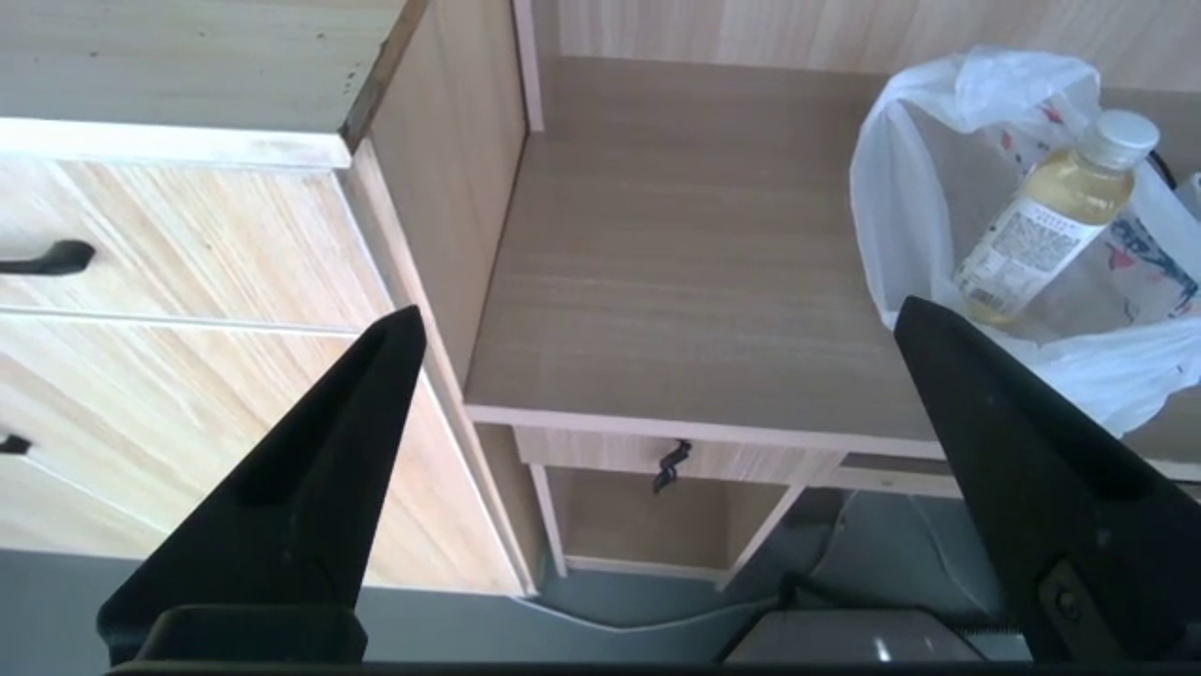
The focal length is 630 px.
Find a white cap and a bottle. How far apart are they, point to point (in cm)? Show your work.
White cap: pixel (1119, 138), depth ≈ 37.9 cm
Bottle: pixel (1074, 194), depth ≈ 40.6 cm
Difference across the image ≈ 2.8 cm
Depth difference = 40.6 - 37.9 = 2.7 cm
Total distance = sqrt(difference across the image^2 + depth difference^2) = sqrt(2.8^2 + 2.7^2) = 3.9 cm
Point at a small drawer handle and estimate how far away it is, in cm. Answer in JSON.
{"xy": [68, 254], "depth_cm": 32.4}
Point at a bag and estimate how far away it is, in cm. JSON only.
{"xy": [972, 113], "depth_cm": 51.8}
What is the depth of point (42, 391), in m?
0.478
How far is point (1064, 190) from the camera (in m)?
0.407
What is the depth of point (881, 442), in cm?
45.4
